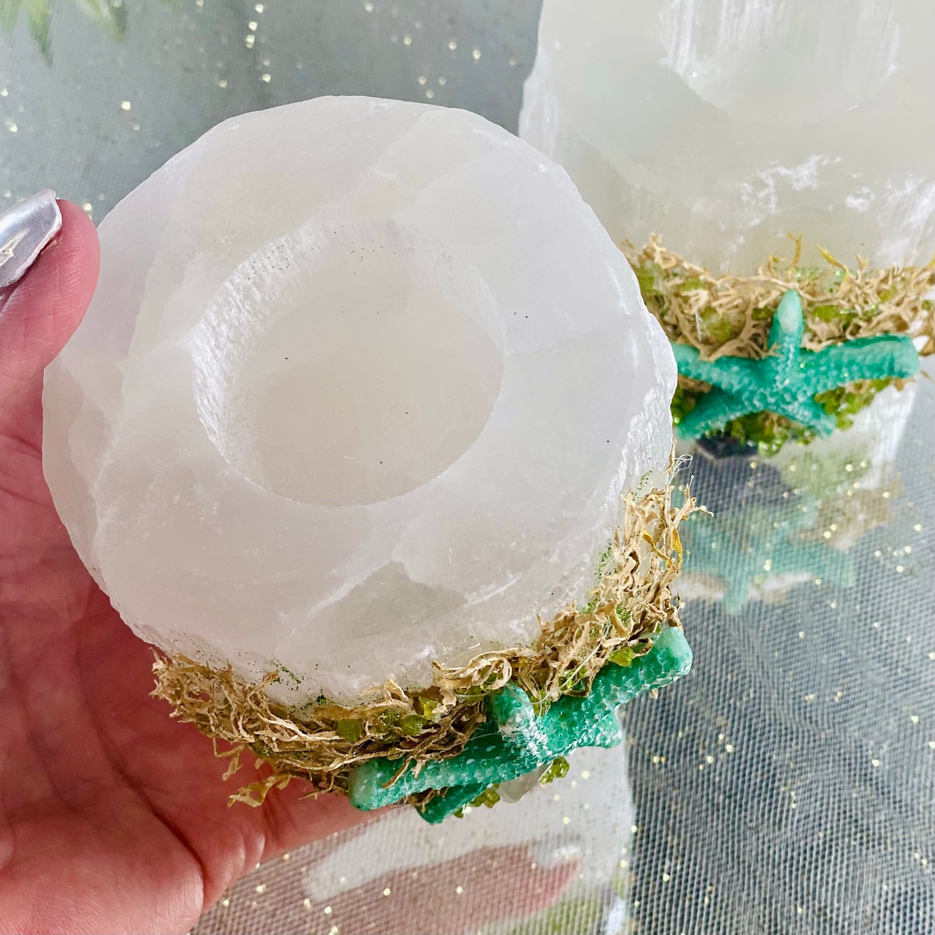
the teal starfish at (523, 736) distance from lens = 0.184 m
